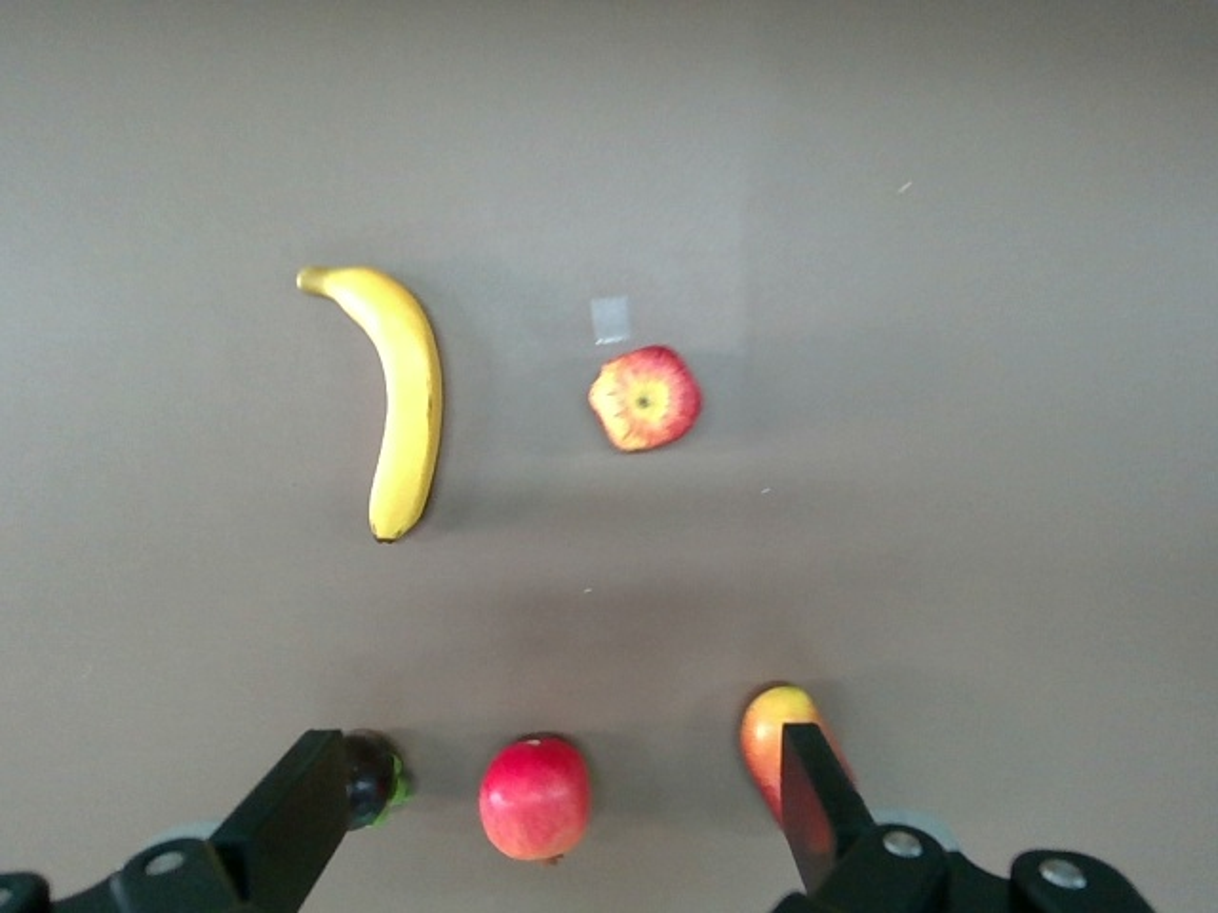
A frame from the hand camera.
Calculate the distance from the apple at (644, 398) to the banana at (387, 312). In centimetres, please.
17.7 centimetres.
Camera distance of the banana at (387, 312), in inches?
18.9 inches.
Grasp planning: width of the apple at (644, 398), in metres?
0.064 metres.
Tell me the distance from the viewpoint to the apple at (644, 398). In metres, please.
0.458 metres.
